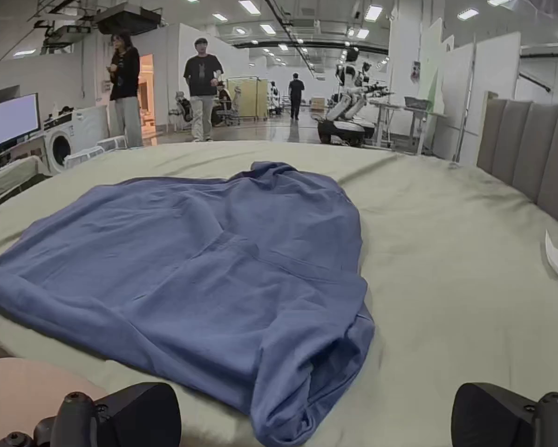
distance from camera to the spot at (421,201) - 49 cm
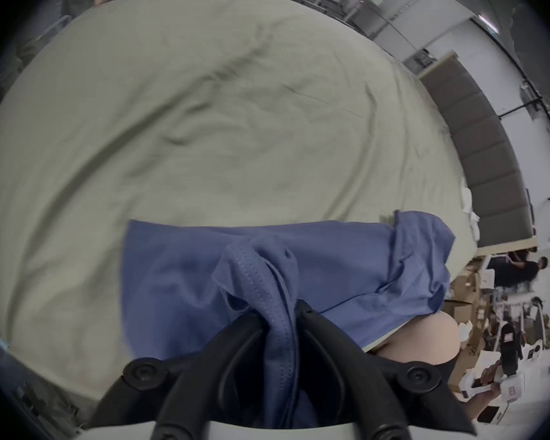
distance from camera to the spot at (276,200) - 17 cm
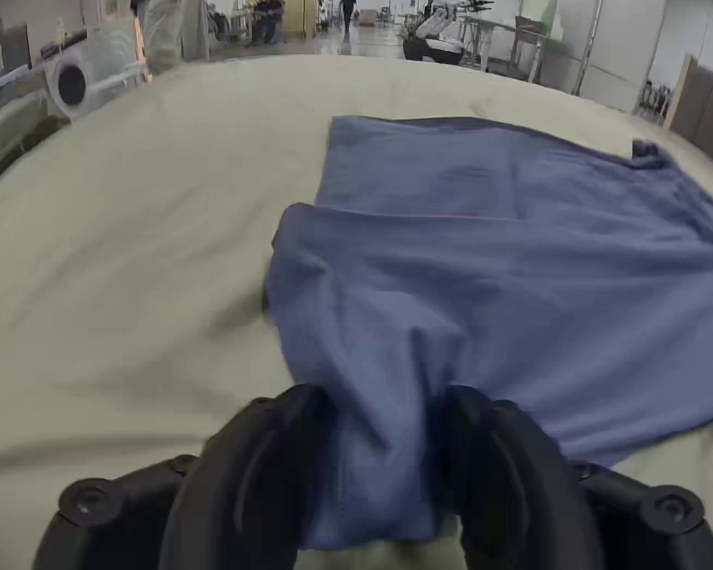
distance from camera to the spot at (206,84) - 51 cm
